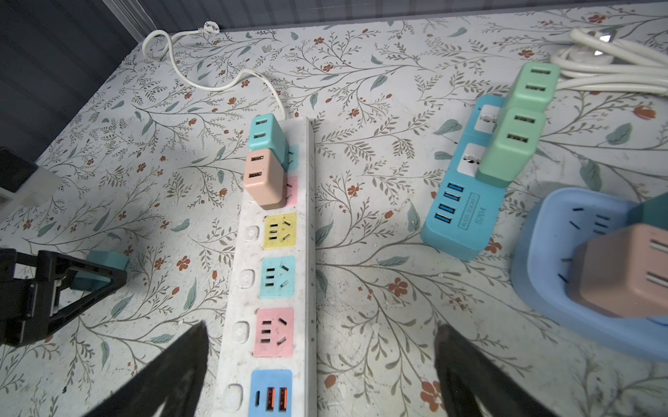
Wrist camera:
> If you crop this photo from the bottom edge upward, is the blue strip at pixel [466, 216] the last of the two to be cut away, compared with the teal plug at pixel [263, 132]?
no
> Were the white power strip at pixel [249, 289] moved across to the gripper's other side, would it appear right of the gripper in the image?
yes
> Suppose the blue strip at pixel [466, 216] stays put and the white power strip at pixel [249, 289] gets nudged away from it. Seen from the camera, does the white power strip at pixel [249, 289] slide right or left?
left
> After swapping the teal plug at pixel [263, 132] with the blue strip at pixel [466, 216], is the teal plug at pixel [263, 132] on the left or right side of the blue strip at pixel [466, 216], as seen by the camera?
right
